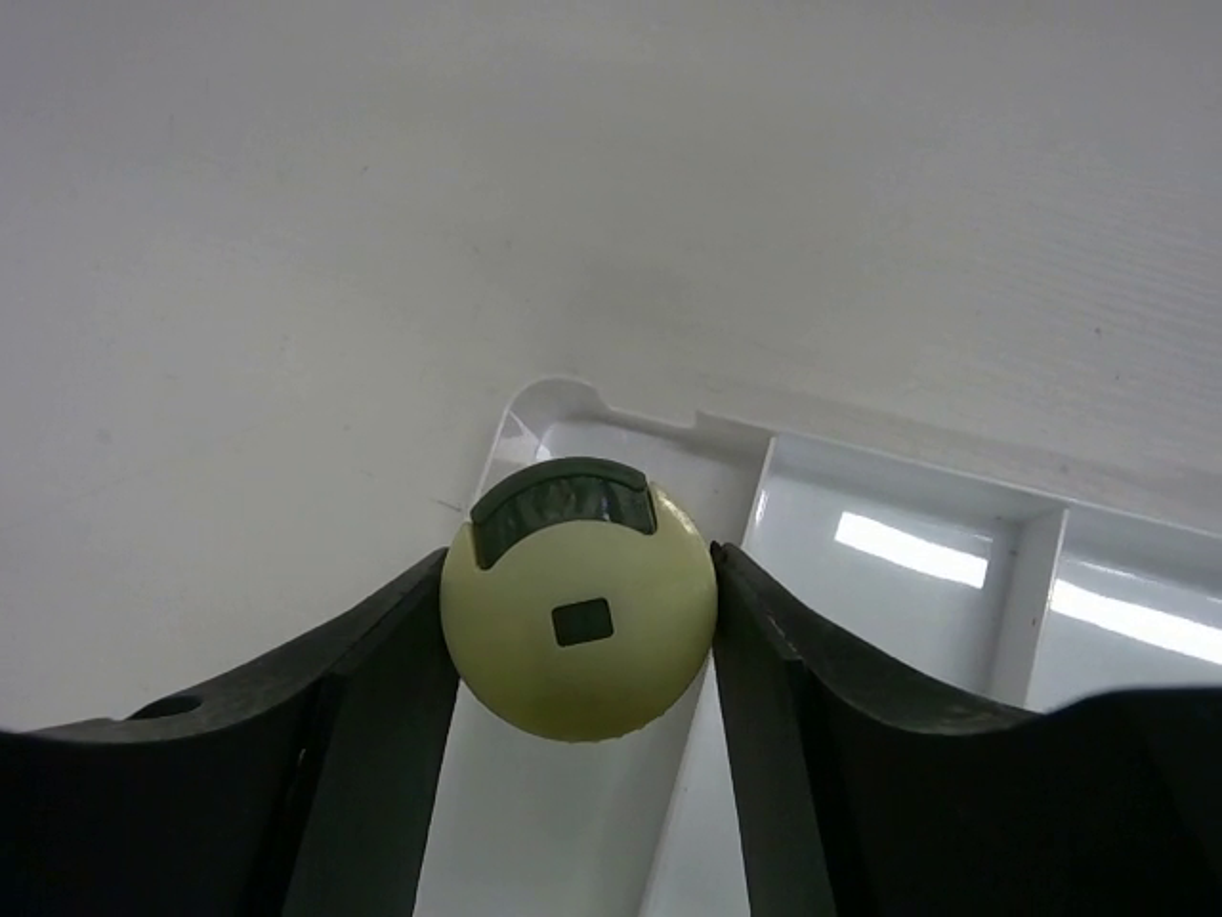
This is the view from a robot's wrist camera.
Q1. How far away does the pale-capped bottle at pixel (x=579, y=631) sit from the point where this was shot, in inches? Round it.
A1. 5 inches.

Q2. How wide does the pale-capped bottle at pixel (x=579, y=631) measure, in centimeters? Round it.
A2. 5 centimeters.

